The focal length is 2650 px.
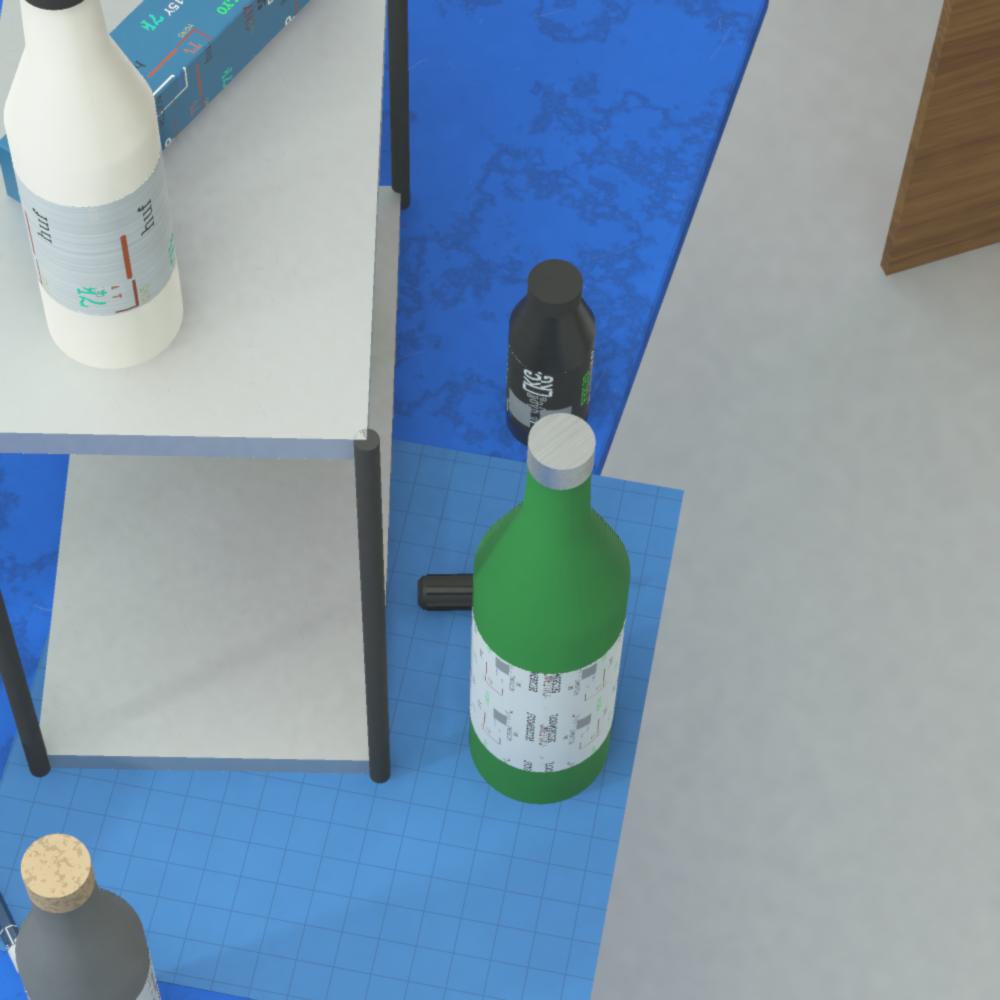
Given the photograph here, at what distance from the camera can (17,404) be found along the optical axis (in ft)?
3.76

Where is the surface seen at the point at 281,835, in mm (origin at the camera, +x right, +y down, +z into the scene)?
(-116, 178, 1405)

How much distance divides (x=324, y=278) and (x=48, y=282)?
0.13 meters

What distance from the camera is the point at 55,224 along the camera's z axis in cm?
107.2

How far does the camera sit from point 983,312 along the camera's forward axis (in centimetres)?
256.7

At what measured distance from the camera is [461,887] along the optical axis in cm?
139.2

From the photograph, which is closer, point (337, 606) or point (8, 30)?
point (8, 30)

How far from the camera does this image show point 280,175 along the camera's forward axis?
121.4cm

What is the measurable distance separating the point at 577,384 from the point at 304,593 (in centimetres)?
19.2

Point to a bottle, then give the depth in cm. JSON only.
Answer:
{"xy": [549, 349], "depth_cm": 145.3}

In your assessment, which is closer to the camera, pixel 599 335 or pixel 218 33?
pixel 218 33

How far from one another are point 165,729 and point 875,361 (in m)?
1.26

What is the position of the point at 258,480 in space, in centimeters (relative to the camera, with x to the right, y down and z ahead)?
(-13.7, -1.1, 150.0)

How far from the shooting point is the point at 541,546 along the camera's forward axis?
1.23 m

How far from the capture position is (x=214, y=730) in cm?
141.8

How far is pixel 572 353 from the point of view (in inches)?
57.37

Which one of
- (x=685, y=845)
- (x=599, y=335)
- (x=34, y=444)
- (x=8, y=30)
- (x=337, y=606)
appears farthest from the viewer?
(x=685, y=845)

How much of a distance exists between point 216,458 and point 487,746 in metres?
0.25
